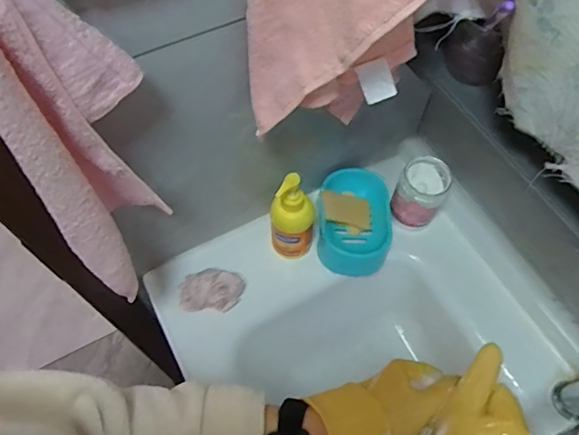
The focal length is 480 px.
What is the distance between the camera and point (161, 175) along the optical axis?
1.840 feet

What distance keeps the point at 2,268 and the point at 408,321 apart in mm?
1347

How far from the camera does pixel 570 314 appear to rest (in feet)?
2.24

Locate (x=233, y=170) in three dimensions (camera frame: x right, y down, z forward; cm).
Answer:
(-7.3, -6.2, 62.6)

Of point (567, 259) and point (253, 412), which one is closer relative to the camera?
point (253, 412)

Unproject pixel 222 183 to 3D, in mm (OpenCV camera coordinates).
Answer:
(-90, -46, 643)

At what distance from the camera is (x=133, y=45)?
399 millimetres

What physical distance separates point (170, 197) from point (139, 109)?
15.9 centimetres

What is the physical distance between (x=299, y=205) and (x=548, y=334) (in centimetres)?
41.4

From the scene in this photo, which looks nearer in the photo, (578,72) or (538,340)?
(578,72)

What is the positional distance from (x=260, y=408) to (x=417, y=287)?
45.0 centimetres

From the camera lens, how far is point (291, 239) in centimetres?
68.4

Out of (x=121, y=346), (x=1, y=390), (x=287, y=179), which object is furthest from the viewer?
(x=121, y=346)

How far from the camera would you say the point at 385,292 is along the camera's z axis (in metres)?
0.78

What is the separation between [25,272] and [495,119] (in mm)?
1494

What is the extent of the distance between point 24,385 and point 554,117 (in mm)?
457

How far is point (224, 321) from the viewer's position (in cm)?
70.4

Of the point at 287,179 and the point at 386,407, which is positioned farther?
the point at 287,179

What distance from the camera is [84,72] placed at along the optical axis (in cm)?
35.8

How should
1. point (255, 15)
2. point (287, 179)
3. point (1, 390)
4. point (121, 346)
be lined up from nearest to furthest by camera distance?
point (1, 390) → point (255, 15) → point (287, 179) → point (121, 346)

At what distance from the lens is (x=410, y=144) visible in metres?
0.82

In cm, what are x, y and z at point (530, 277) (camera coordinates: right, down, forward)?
(36.5, 9.1, 71.9)

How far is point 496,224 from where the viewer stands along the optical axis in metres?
0.74
